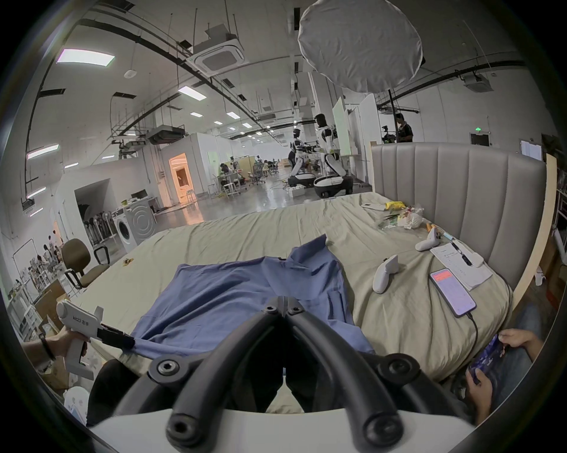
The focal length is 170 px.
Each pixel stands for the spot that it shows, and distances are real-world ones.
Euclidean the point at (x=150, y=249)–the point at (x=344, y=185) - 2.9 m
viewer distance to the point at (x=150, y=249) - 0.9 m
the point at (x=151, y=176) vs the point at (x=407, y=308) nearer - the point at (x=407, y=308)
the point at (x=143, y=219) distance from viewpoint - 2.2 m
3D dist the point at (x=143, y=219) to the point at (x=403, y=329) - 3.3 m
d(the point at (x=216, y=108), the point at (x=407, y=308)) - 9.1 m
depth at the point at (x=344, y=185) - 2.8 m
